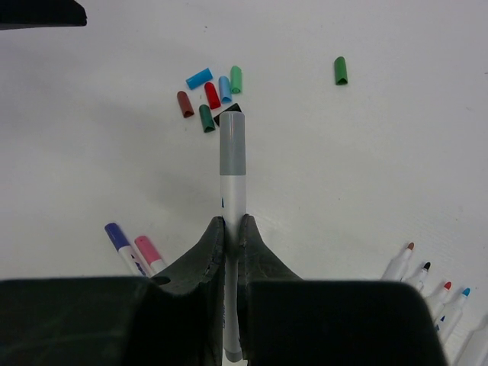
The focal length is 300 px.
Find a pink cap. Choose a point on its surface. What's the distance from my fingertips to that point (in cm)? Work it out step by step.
Where the fingertips would meet: pixel (234, 224), depth: about 14.9 cm
Pink cap: pixel (149, 253), depth: about 28.1 cm
Ahead = object depth - fingertip depth = 28.1 - 14.9 = 13.2 cm
Right of the fingertips: about -8.4 cm
Down from the fingertips: about 4.5 cm
Straight-line distance = sqrt(ahead^2 + right^2 + down^2) = sqrt(13.2^2 + (-8.4)^2 + 4.5^2) = 16.3 cm
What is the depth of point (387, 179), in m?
0.283
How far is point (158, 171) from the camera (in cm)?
31.8
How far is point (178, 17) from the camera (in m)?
0.394
